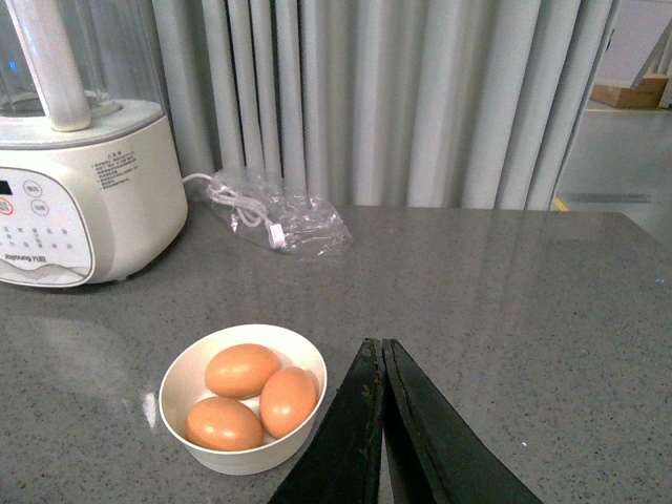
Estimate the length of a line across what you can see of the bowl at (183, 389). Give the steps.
Actual size ≈ 11.8 cm
Edges: (189, 452), (303, 337)
Apparent size = √((303 - 189)² + (452 - 337)²) = 162 px
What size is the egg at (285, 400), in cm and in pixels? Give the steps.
Actual size ≈ 4.7 cm
Edges: (262, 423), (311, 375)
Apparent size = √((311 - 262)² + (423 - 375)²) = 69 px
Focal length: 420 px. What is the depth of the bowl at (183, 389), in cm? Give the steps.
Distance = focal length · actual size / apparent size = 420 · 11.8 / 162 = 30.6 cm
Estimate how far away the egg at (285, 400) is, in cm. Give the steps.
Distance = focal length · actual size / apparent size = 420 · 4.7 / 69 = 28.6 cm
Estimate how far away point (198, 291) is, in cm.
47.4
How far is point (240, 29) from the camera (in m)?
0.541
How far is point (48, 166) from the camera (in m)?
0.377
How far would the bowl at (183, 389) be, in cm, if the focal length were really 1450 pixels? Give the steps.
Distance = focal length · actual size / apparent size = 1450 · 11.8 / 162 = 105.6 cm
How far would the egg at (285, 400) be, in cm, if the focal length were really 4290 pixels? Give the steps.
Distance = focal length · actual size / apparent size = 4290 · 4.7 / 69 = 292.2 cm
